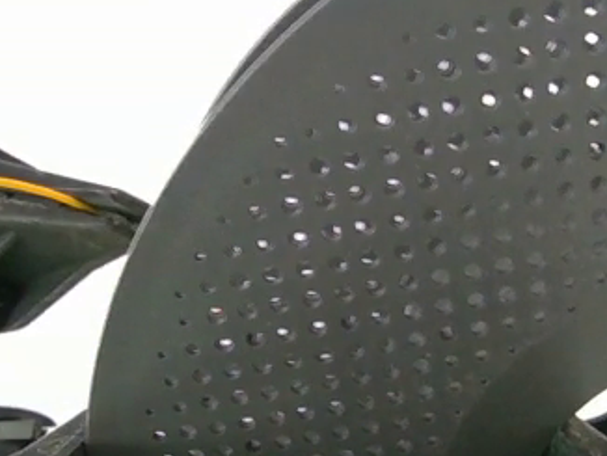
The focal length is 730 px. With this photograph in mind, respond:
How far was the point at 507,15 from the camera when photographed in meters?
0.09

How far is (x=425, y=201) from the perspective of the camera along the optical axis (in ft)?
0.32

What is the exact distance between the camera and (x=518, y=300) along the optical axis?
0.10 metres

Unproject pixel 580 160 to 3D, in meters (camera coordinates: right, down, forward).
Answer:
(0.036, -0.009, 0.094)

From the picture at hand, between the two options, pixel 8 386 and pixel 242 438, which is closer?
pixel 242 438

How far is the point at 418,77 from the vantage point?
9.3 cm

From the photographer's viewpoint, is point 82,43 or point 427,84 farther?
point 82,43

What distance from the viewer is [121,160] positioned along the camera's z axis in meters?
0.73

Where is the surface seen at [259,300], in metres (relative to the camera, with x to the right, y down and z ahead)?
(-0.006, 0.010, 0.102)

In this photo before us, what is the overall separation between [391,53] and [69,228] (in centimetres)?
13.8

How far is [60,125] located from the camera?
72.1 cm

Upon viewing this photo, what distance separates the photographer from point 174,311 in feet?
0.34

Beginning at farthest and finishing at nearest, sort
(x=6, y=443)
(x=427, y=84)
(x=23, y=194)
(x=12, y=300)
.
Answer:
(x=6, y=443), (x=12, y=300), (x=23, y=194), (x=427, y=84)

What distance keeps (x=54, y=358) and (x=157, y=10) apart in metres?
0.36

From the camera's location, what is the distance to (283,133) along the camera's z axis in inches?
3.75

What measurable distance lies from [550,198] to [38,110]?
68.7 centimetres

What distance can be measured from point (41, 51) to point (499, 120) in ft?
2.19

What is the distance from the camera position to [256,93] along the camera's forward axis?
94 mm

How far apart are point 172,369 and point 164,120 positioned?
0.63 meters

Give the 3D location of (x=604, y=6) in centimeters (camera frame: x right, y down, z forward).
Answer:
(3.6, -2.6, 8.8)

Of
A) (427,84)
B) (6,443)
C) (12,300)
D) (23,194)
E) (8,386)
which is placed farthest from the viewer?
(8,386)

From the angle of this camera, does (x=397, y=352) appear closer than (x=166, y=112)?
Yes

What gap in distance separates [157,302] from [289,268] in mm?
19
